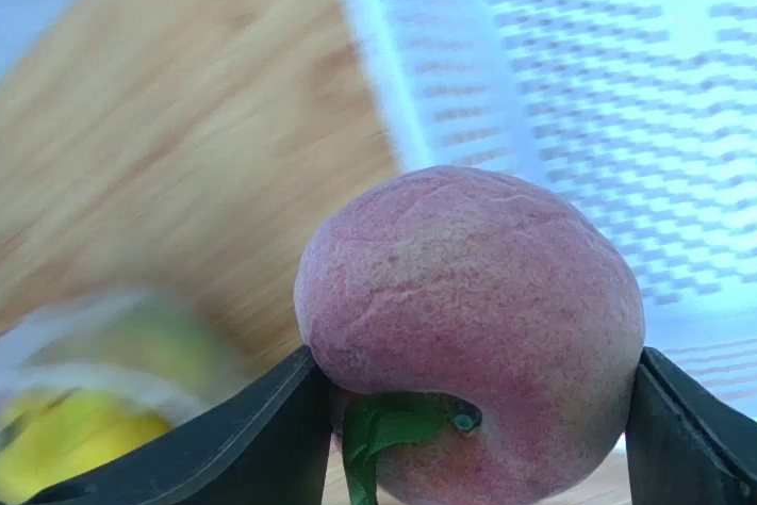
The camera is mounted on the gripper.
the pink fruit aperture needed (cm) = 5.5
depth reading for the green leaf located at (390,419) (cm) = 13.1
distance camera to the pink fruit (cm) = 11.7
